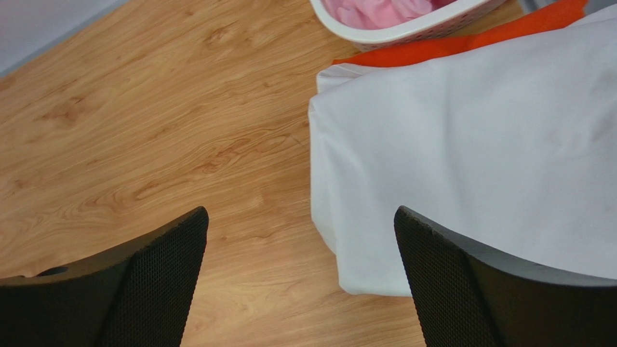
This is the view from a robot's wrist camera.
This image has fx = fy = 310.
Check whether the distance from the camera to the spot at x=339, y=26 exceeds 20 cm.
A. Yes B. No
A.
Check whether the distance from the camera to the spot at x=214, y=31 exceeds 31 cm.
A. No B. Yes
B.
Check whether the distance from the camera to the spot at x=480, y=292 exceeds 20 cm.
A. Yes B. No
B.
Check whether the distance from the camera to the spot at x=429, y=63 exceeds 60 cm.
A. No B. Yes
A.
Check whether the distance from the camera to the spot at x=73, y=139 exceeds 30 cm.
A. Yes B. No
A.
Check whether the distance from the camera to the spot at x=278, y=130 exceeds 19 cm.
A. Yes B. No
A.
